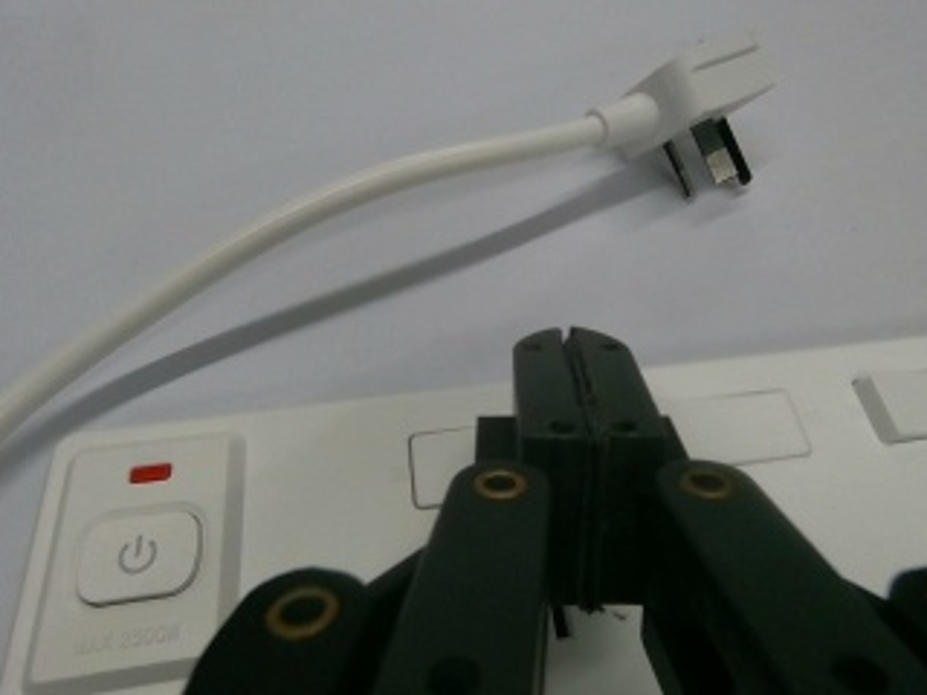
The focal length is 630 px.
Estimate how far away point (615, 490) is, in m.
0.08
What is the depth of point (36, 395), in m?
0.12
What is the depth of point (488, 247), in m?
0.17
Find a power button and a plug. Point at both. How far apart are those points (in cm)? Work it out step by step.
Power button: at (140, 554), depth ≈ 9.8 cm
Plug: at (682, 102), depth ≈ 15.9 cm
Offset across the image ≈ 14.0 cm
Depth offset = 15.9 - 9.8 = 6.1 cm
Distance = √(offset across the image² + depth offset²) = √(14.0² + 6.1²) = 15.3 cm
